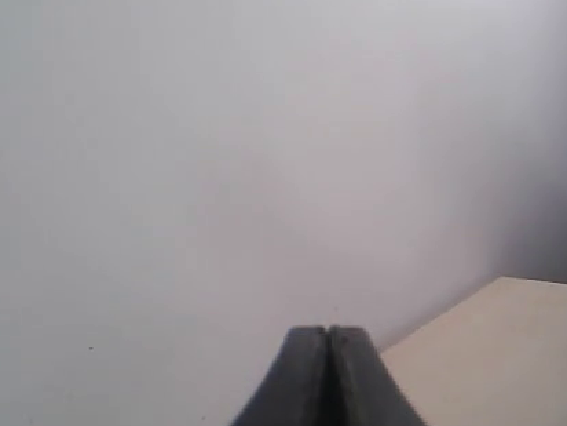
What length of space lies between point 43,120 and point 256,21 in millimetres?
255

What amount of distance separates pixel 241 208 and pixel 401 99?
296 mm

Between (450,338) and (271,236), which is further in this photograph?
(450,338)

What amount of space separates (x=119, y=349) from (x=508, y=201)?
0.690 metres

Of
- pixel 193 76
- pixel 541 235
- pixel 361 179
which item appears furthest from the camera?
pixel 541 235

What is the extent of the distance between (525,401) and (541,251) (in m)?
0.519

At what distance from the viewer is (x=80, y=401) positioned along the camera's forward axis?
626 millimetres

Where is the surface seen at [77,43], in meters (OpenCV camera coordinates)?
(-0.178, -0.148, 0.602)

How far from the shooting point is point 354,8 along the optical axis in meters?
0.820

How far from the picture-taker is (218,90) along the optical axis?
0.699m

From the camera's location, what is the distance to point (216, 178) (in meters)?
0.704

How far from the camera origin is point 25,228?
585 mm

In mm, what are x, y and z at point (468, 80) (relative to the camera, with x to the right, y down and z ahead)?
(275, -196, 988)

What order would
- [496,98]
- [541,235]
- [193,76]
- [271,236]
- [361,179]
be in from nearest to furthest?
[193,76], [271,236], [361,179], [496,98], [541,235]

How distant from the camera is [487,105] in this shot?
3.360ft

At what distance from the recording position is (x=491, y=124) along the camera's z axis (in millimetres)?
1033

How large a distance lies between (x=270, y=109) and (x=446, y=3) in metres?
0.362

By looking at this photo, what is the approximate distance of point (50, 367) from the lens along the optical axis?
1.991 feet

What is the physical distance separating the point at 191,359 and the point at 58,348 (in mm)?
140

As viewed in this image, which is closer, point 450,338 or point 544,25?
point 450,338

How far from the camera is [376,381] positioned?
9.6 centimetres

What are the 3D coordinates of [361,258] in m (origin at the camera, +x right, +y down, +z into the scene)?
(0.099, 0.058, 0.857)

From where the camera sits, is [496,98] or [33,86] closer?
[33,86]
